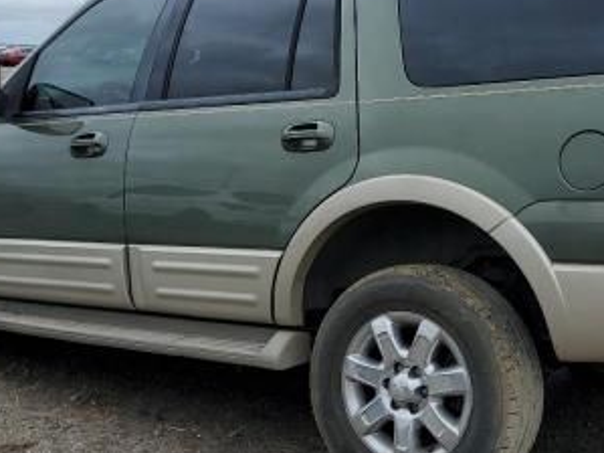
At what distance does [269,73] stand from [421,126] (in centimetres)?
76

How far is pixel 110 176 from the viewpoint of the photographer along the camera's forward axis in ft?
13.7

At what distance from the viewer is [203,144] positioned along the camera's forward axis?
3846 millimetres

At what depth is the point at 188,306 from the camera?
3934mm

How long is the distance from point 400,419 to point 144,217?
1.36 m

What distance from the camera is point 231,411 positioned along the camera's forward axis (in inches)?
173

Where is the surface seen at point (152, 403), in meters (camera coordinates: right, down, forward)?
(-0.64, 0.76, 4.49)

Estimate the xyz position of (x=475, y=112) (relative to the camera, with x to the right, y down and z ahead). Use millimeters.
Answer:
(538, -353, 3158)

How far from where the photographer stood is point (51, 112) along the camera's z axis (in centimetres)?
454

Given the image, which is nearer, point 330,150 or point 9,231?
point 330,150

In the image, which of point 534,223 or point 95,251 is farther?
point 95,251

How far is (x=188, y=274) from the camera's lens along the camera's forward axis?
390 centimetres

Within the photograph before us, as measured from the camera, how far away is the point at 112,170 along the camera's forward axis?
4.16 m

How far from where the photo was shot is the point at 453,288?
315cm

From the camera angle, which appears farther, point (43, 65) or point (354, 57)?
point (43, 65)

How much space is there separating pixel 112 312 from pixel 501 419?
189 centimetres

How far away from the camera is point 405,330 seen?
330cm

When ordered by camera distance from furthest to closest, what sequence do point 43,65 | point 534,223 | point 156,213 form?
point 43,65 > point 156,213 > point 534,223

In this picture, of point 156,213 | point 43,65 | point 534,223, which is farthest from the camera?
point 43,65

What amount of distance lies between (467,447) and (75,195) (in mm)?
2028

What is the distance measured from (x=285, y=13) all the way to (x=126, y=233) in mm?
1070

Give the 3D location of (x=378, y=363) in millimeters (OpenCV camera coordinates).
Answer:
(251, 445, 3347)

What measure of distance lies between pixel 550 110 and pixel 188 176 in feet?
4.77
